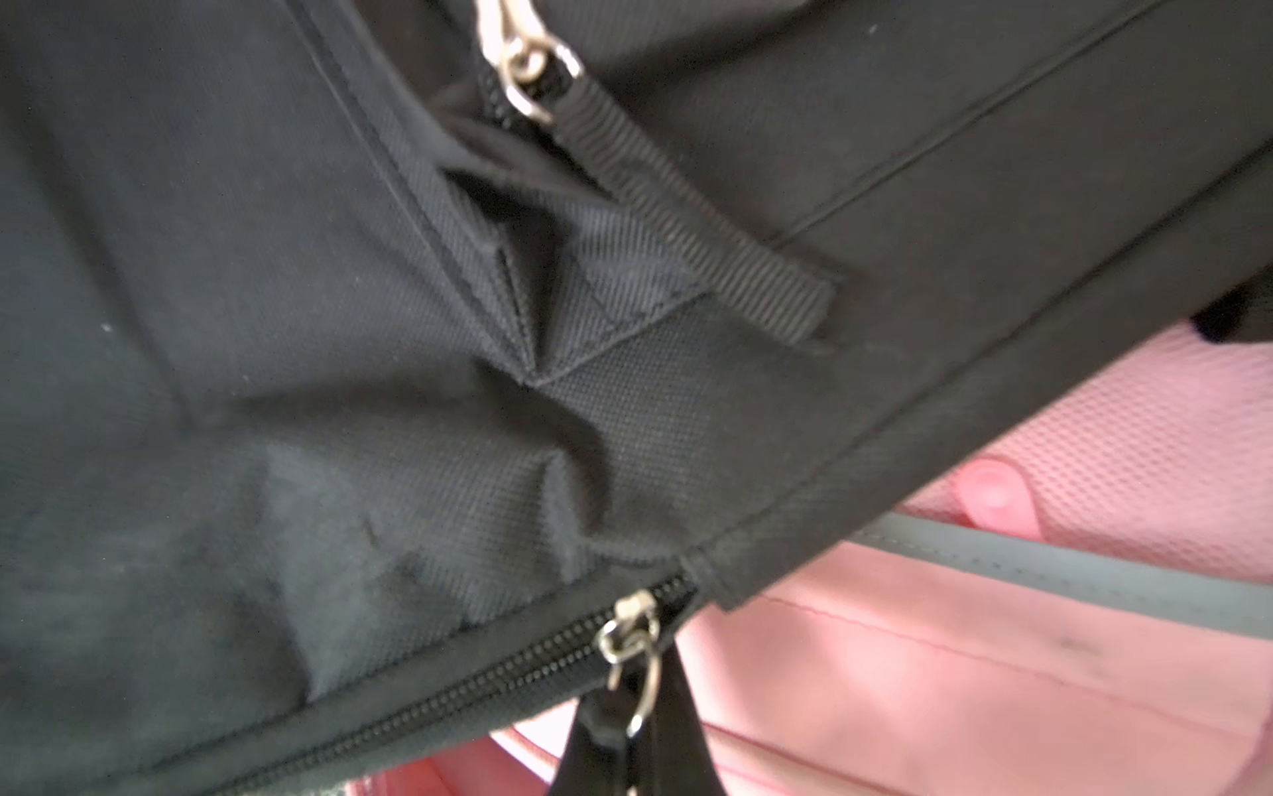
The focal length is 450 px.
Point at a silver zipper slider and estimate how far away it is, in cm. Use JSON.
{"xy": [519, 45], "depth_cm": 7.1}
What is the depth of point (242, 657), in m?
0.081
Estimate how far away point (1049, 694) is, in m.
0.096
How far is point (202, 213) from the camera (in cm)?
9.4
